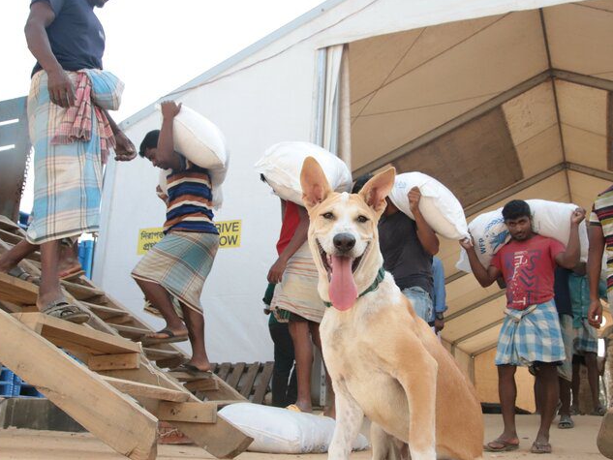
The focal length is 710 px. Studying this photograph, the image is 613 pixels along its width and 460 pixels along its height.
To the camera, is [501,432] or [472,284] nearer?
[501,432]

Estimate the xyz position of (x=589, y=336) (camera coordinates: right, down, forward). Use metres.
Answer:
(2.37, 0.89, 5.86)

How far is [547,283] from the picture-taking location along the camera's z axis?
14.9 feet

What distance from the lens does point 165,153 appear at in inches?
177

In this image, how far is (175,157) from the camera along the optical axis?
4.60 metres

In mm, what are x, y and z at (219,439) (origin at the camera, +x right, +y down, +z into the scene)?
(-407, 978, 3325)

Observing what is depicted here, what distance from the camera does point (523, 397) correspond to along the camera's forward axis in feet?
57.3

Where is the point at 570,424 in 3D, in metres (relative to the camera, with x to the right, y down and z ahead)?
(2.02, 1.49, 5.36)

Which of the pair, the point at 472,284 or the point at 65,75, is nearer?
the point at 65,75

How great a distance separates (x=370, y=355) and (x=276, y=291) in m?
2.31

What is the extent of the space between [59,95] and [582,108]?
23.3 feet

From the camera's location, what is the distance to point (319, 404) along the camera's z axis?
17.6 feet

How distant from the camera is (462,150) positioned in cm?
897

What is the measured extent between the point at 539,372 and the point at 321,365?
1.64 m

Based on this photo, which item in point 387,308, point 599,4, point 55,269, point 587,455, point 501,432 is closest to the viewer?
point 387,308

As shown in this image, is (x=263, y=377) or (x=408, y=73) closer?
(x=263, y=377)

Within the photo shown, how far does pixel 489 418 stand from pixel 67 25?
4605 mm

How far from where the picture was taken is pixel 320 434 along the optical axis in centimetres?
409

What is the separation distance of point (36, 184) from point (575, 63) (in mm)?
6495

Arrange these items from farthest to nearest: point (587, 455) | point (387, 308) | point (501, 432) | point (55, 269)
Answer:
point (501, 432) > point (587, 455) > point (55, 269) > point (387, 308)

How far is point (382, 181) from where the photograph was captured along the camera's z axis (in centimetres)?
249

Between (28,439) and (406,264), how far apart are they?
251cm

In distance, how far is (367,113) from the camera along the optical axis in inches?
314
